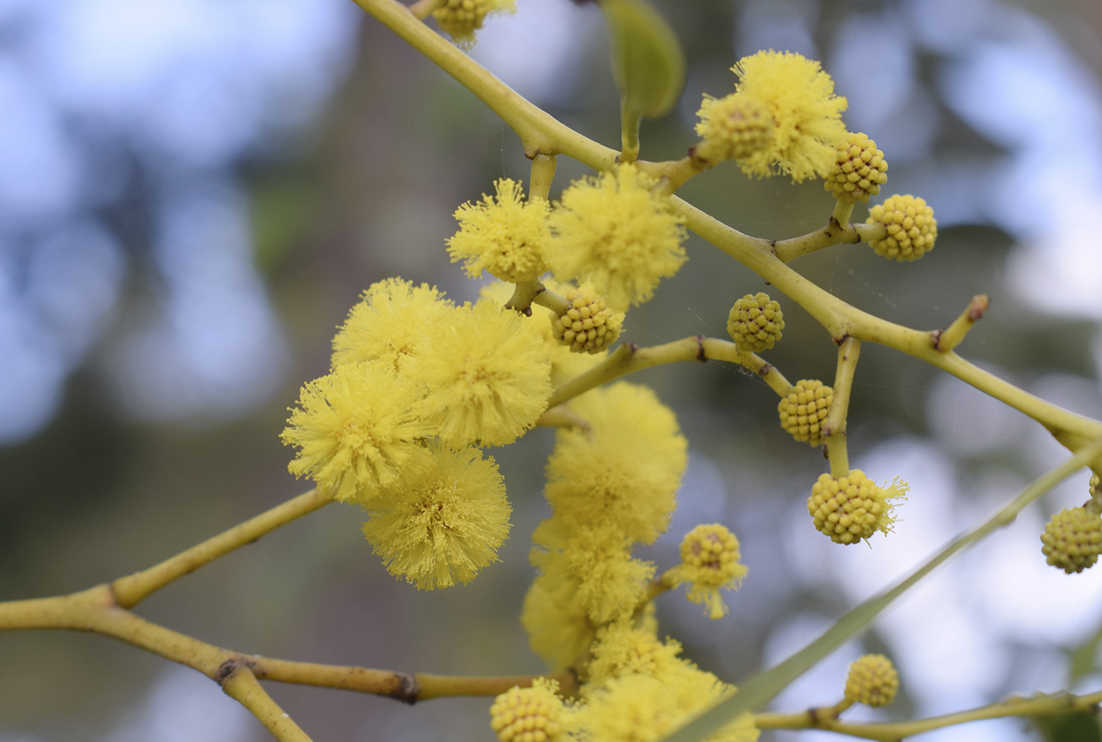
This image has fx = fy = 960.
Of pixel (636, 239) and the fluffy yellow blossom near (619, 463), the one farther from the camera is the fluffy yellow blossom near (619, 463).
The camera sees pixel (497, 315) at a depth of 6 cm.
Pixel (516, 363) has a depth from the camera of 6 cm.
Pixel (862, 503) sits 6 cm from the camera.
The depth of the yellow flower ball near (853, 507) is 6 cm.
